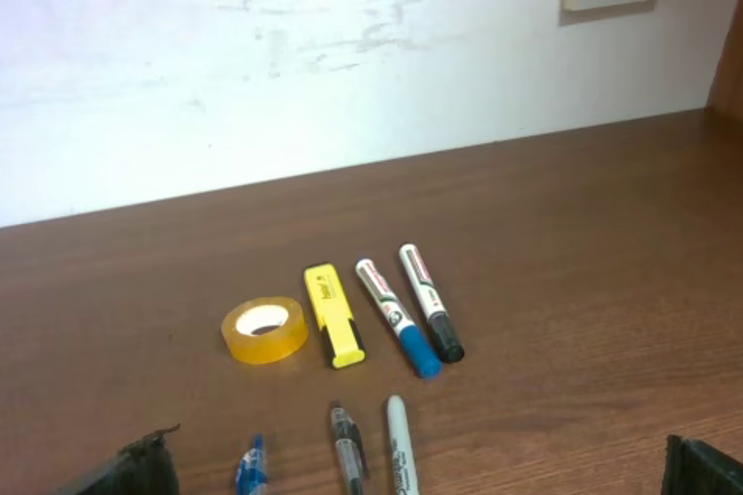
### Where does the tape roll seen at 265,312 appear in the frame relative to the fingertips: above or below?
above

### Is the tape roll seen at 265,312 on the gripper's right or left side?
left

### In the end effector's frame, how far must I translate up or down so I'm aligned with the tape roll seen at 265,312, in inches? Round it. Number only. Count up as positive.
-4

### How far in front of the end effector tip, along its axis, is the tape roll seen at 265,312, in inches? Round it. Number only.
10

